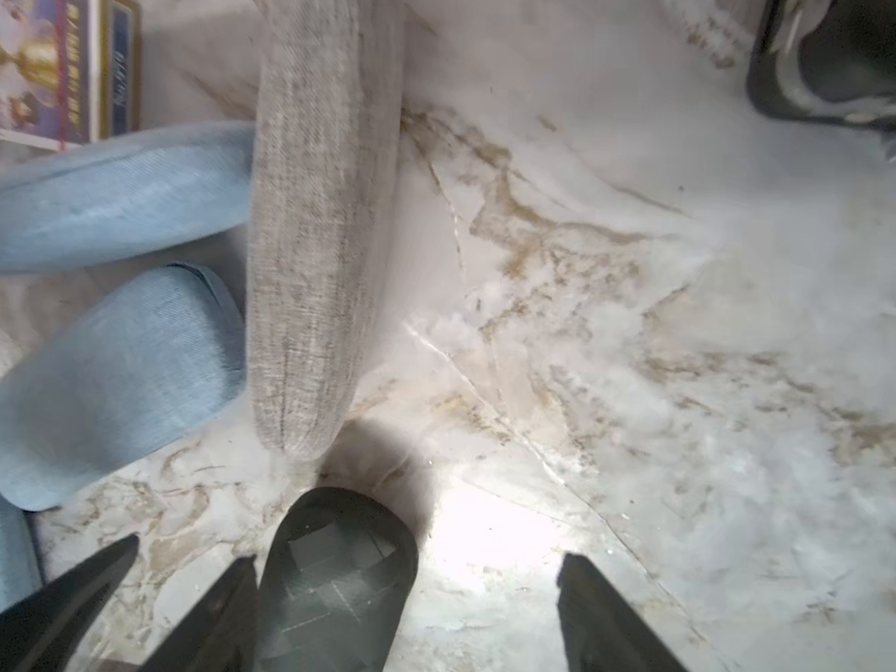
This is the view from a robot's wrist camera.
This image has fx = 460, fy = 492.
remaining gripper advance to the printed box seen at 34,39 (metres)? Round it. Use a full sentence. Along the tool axis, the printed box seen at 34,39 sits beyond the tool tip by 0.14 m.
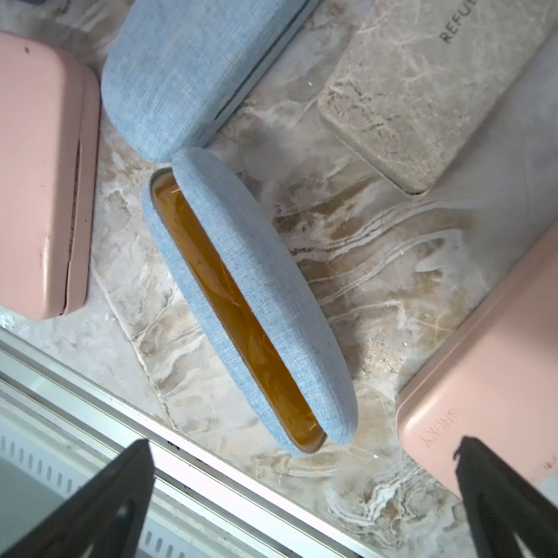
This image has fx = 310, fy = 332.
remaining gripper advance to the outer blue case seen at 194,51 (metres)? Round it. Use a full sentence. Along the tool axis, the outer blue case seen at 194,51 sits beyond the tool tip by 0.11 m.
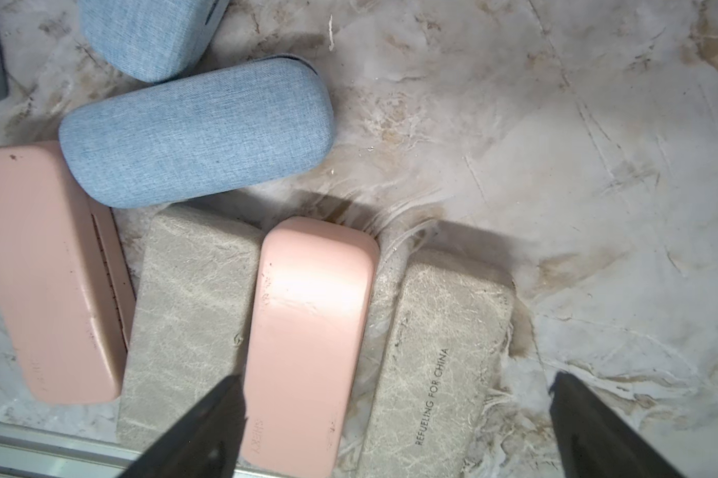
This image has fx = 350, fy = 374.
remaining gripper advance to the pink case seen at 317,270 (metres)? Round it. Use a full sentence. Along the tool axis, the pink case seen at 317,270 sits beyond the tool tip by 0.10 m.
